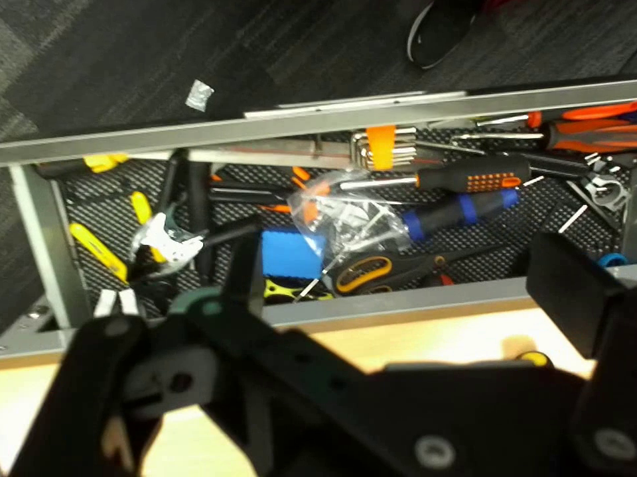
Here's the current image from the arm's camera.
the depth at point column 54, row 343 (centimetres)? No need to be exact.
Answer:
46
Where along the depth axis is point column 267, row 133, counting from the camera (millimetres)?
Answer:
427
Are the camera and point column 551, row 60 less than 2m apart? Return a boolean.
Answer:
True
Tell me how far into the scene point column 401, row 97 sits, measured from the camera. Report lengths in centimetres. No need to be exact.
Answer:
44
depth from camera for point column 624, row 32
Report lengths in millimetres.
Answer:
1197
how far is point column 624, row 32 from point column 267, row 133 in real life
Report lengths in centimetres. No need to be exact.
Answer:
120
